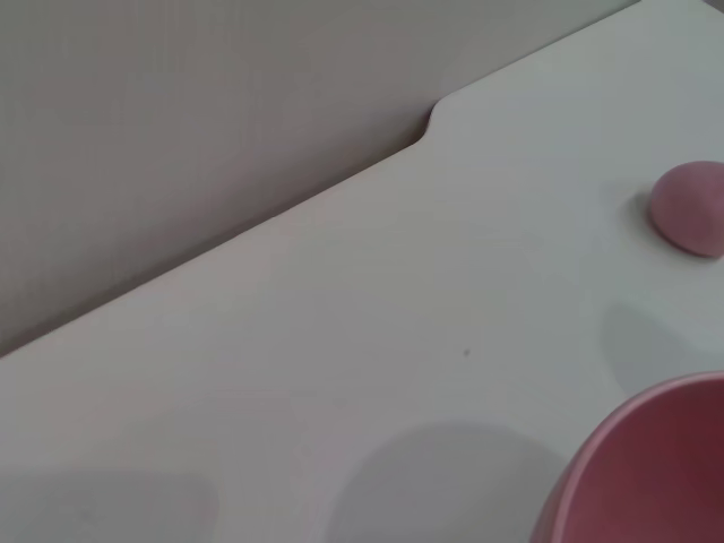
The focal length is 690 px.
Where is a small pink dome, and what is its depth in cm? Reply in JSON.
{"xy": [687, 197], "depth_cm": 44.5}
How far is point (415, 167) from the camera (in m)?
0.464
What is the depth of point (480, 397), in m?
0.360
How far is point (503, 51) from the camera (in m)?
0.544
